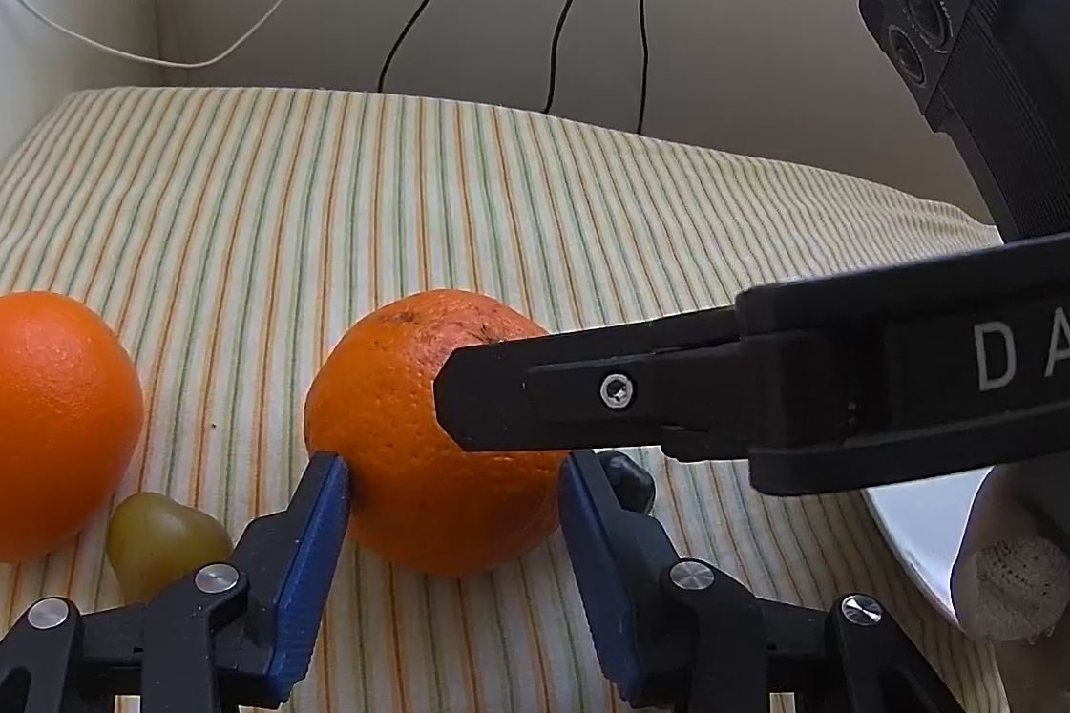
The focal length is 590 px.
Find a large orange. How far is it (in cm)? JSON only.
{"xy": [442, 508], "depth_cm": 11.8}
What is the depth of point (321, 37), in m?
0.394
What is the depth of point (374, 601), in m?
0.140
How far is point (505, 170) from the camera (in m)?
0.261
